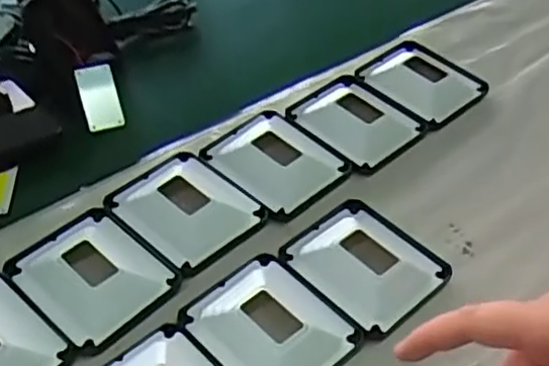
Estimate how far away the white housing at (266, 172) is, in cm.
43.5
